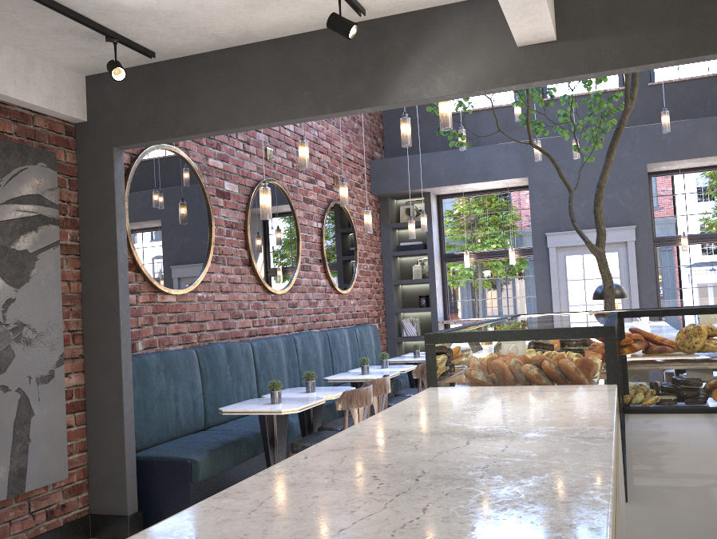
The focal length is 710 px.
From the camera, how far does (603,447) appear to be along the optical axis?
1.08m

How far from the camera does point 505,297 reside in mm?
10339

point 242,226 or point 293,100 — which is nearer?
point 293,100

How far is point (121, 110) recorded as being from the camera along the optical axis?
4.59 meters

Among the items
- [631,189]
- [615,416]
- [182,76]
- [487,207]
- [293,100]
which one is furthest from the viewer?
[487,207]

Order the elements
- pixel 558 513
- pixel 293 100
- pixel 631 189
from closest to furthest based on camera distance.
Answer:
pixel 558 513 < pixel 293 100 < pixel 631 189

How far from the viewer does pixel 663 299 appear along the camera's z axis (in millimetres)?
9595

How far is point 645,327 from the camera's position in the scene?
10.1ft

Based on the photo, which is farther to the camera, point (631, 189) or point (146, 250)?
point (631, 189)

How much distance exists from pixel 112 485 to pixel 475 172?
6.72m

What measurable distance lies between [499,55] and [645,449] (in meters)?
2.23

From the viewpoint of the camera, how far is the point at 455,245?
1063 cm

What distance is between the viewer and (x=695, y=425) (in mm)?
2740

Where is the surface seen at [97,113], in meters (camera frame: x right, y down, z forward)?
(-1.71, -1.02, 4.66)

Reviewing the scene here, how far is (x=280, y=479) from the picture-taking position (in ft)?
3.27

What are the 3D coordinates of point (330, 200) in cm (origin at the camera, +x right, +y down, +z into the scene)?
(-35, -86, 884)

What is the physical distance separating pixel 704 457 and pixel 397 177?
821cm

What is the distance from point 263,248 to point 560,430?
5971 mm

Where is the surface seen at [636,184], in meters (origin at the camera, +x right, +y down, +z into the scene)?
(3.57, -1.09, 9.05)

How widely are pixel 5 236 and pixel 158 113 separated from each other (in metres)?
1.17

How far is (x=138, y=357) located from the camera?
16.2 ft

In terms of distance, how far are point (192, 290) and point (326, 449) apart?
4.86m
